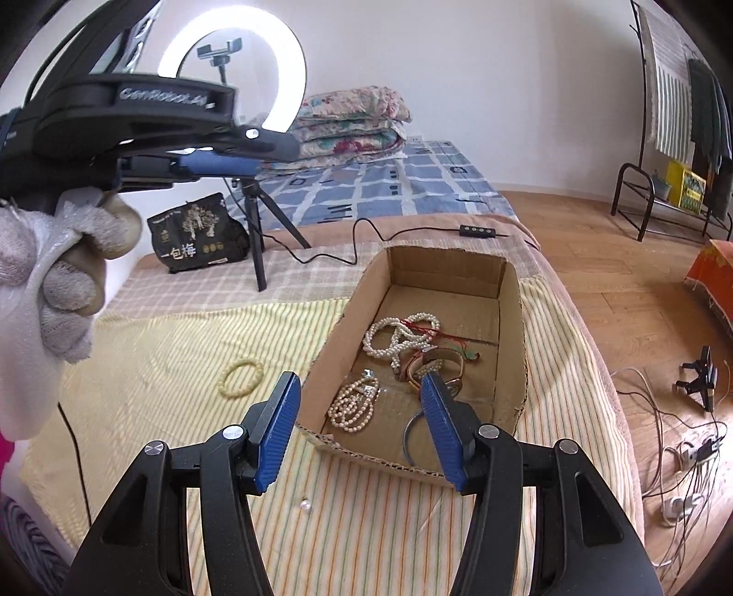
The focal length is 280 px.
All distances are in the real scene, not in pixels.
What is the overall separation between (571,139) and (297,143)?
6.129 feet

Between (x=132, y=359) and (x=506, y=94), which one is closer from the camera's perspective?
(x=132, y=359)

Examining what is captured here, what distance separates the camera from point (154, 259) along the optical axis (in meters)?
0.619

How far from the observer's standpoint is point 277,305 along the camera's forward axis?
0.398 m

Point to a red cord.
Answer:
(422, 329)

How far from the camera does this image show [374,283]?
347mm

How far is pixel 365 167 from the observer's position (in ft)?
3.222

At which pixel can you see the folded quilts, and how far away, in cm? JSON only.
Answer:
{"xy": [352, 123], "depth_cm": 93.4}

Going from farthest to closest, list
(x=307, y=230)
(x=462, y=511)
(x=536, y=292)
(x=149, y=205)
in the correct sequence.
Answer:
(x=149, y=205)
(x=307, y=230)
(x=536, y=292)
(x=462, y=511)

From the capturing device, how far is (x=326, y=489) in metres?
0.209

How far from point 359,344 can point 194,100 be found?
28.8 centimetres

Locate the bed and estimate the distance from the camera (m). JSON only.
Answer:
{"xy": [183, 330], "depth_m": 0.395}

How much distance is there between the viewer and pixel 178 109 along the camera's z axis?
0.064m

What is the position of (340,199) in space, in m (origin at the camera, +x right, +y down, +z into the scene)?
(-0.058, -0.295, 0.754)

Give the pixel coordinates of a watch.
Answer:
(435, 366)

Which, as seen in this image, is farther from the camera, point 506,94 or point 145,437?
point 506,94

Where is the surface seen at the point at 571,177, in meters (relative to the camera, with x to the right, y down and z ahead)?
(1.344, -0.812, 1.286)

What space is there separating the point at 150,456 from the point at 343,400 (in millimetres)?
217

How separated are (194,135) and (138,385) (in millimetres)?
408

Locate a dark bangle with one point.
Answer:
(409, 433)

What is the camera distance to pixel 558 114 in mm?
1049

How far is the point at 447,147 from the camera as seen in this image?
1158mm
